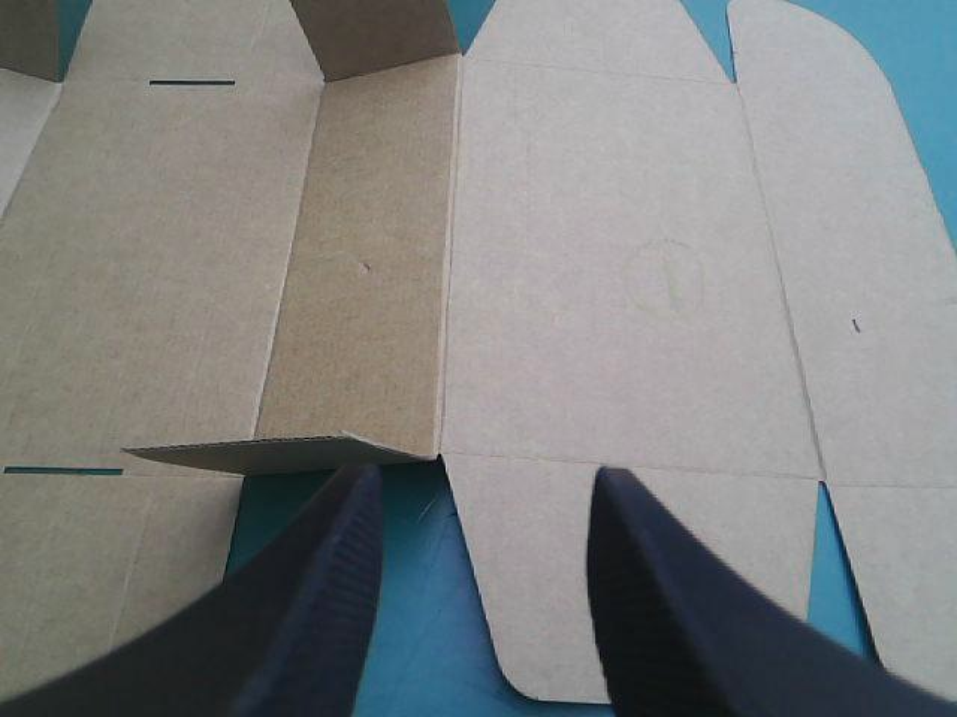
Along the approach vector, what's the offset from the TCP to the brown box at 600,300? About 11.2 in
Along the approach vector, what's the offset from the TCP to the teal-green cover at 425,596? About 6.5 in
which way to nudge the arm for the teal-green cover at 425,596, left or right Left
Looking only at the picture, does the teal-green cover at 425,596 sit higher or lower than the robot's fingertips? Lower
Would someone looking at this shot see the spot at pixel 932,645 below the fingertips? Yes
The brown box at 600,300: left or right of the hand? Right
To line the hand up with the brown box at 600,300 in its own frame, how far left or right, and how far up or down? Right by 2.6 in; down by 2.3 in
